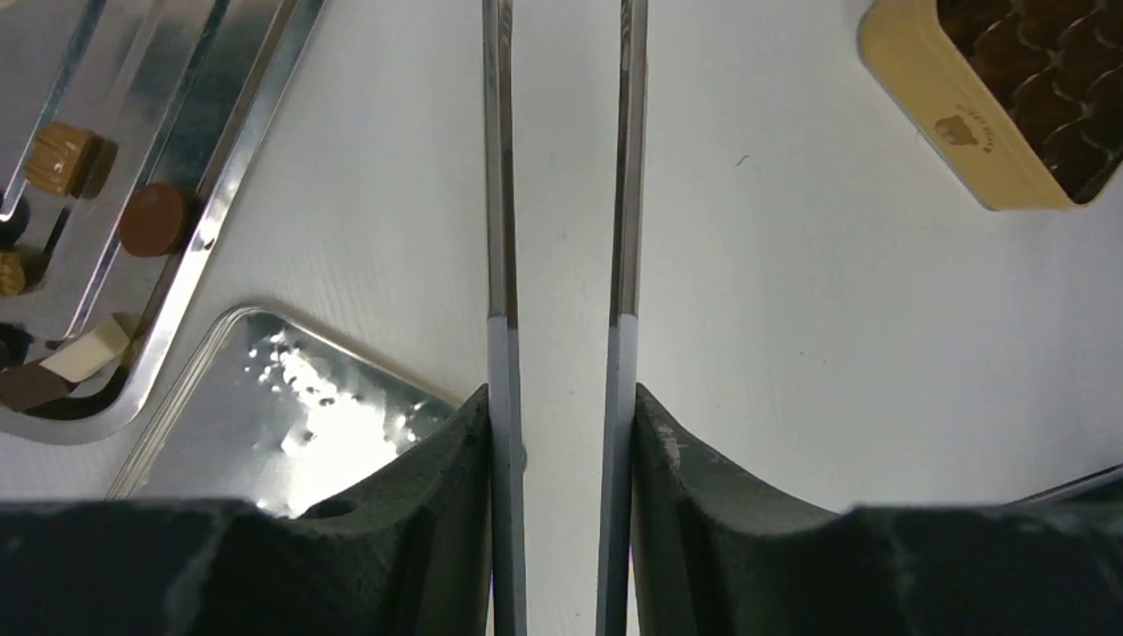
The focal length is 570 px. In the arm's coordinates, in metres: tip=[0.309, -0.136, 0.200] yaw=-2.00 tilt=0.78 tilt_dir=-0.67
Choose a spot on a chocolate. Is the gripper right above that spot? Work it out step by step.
Chocolate: at (154, 217)
Going straight down, the gripper lands at: (490, 311)
Gap right in the picture ≈ -0.159 m
Gap up in the picture ≈ 0.052 m
Picture right, in the arm's axes = (cos(yaw), sin(yaw)) = (cos(-2.00), sin(-2.00)) = (-0.416, -0.909)
Picture up, in the arm's axes = (-sin(yaw), cos(yaw)) = (0.909, -0.416)
Move = gap right × picture right + gap up × picture up = -0.159 × (-0.416, -0.909) + 0.052 × (0.909, -0.416) = (0.113, 0.123) m
New position = tip + move = (0.309, -0.136) + (0.113, 0.123) = (0.422, -0.013) m
Distance to move = √(0.113² + 0.123²) = 0.167 m
Lined up (within 0.02 m)? 0.167 ≥ 0.02, so no
